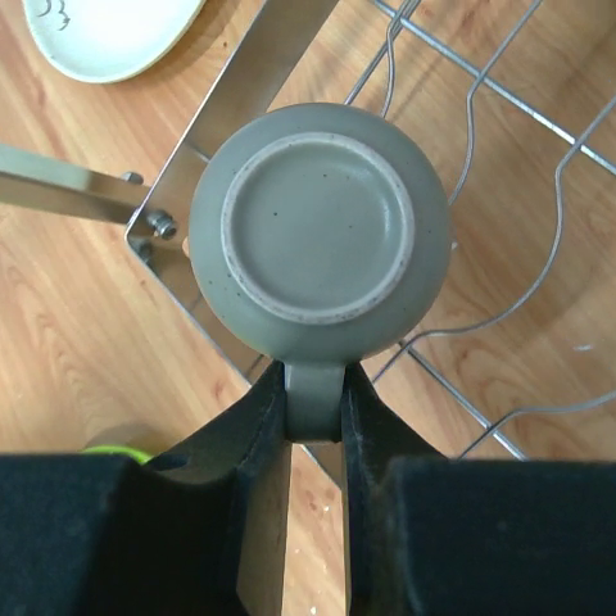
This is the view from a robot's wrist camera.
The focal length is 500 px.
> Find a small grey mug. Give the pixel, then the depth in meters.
(317, 230), 0.102 m
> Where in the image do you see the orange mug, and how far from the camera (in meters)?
Orange mug not found
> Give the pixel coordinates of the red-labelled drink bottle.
No red-labelled drink bottle in this image
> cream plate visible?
Yes
